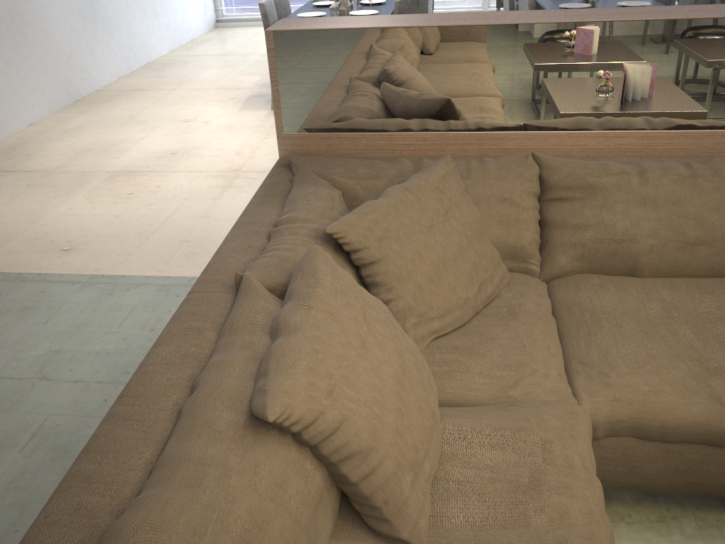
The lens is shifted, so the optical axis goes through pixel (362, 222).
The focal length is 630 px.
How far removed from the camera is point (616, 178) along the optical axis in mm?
1664

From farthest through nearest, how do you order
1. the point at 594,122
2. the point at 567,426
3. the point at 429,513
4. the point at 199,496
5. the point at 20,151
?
the point at 20,151 > the point at 594,122 > the point at 567,426 > the point at 429,513 > the point at 199,496

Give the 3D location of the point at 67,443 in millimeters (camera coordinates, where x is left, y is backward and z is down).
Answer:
(839, -1781, 627)

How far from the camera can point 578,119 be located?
1870mm

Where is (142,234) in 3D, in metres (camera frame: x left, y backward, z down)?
(1.04, -2.95, 0.05)

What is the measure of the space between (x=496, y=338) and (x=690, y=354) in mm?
420

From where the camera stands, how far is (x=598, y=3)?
446cm

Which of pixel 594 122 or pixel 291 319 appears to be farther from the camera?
pixel 594 122

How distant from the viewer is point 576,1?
460 centimetres

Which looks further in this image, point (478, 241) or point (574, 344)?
point (478, 241)

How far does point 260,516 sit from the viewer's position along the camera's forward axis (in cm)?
84

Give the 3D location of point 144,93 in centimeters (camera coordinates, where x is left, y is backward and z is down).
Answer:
(186, -534, -110)

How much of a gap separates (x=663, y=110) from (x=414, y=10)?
285 cm

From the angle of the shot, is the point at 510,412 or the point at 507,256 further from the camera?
the point at 507,256

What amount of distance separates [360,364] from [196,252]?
6.07 feet

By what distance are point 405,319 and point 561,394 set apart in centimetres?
37

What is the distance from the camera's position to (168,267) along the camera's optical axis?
8.70 feet

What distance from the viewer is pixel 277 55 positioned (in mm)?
1896

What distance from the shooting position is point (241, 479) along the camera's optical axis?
0.85 m

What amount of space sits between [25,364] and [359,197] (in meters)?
1.31

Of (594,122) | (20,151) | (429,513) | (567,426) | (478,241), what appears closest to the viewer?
(429,513)

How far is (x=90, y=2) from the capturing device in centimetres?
545
